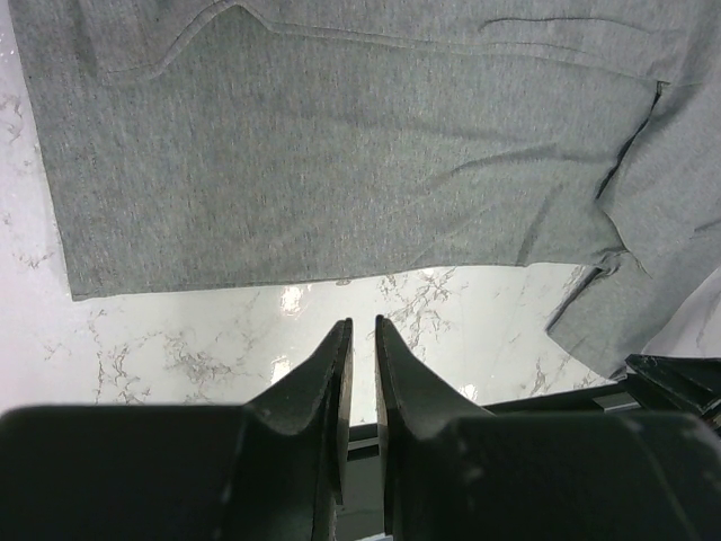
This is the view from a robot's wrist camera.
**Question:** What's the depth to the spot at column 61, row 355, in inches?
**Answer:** 9.9 in.

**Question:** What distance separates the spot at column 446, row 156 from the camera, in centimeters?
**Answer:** 28.9 cm.

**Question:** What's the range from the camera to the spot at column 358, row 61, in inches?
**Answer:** 9.5 in.

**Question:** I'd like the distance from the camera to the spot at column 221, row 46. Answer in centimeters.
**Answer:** 21.4 cm.

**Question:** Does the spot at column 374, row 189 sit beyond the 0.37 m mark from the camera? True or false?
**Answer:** False.

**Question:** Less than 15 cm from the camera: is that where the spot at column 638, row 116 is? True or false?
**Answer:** False.

